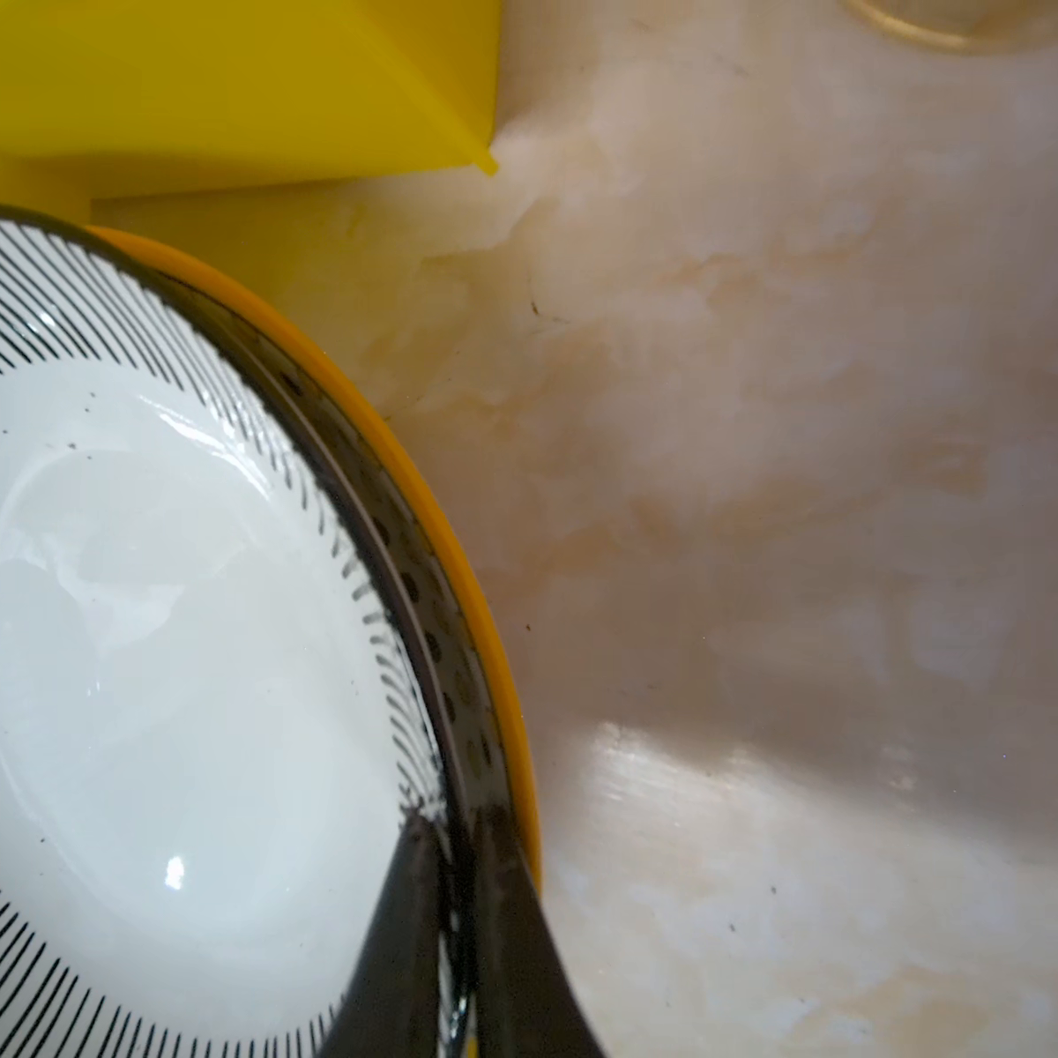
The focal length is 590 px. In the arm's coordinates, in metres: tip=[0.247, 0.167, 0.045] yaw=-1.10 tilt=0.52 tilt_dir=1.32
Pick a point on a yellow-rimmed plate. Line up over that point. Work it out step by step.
Yellow-rimmed plate: pixel (505, 706)
Going straight down, the gripper lands at: (518, 727)
Error right in the picture ≈ 0.009 m, after correcting for the viewing angle (in raw pixels, the point is left of the landing spot)
Error up in the picture ≈ 0.022 m
Picture right, in the arm's axes = (cos(yaw), sin(yaw)) = (cos(-1.10), sin(-1.10)) = (0.454, -0.891)
Picture up, in the arm's axes = (-sin(yaw), cos(yaw)) = (0.891, 0.454)
Move = error right * picture right + error up * picture up = 0.009 * (0.454, -0.891) + 0.022 * (0.891, 0.454) = (0.024, 0.002) m
Target = tip + move = (0.247, 0.167) + (0.024, 0.002) = (0.271, 0.169) m
Distance to move = sqrt(0.024^2 + 0.002^2) = 0.024 m
Lined up before moving (within 0.02 m)? 0.024 >= 0.02, so no
